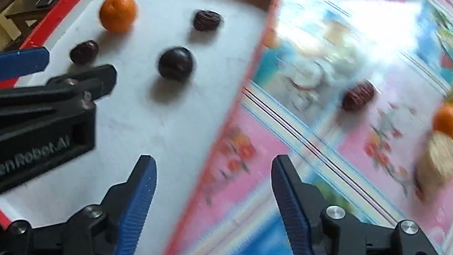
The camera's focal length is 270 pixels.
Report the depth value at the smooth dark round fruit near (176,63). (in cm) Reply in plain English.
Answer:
In camera coordinates, the smooth dark round fruit near (176,63) has a depth of 19.1cm.
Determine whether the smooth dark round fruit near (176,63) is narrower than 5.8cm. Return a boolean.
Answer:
true
